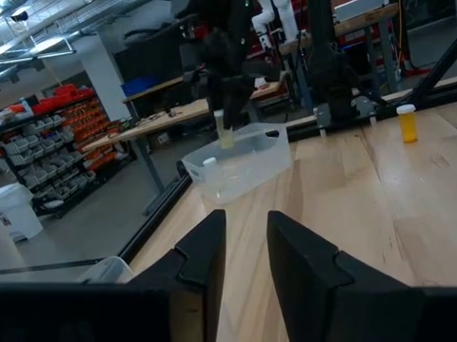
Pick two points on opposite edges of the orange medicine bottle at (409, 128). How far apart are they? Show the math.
Physical size: about 6.5 cm
Edge pixels: (404, 105), (413, 142)
Size in the image = sqrt((413 - 404)^2 + (142 - 105)^2) = 38 px
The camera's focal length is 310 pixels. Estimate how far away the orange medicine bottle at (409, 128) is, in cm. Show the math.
Depth = focal length * physical size / size in the image = 310 * 6.5 / 38 = 53.0 cm
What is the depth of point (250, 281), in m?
0.358
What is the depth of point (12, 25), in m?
4.755
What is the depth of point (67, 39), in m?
5.295
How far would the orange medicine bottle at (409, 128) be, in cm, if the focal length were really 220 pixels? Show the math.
Depth = focal length * physical size / size in the image = 220 * 6.5 / 38 = 37.6 cm
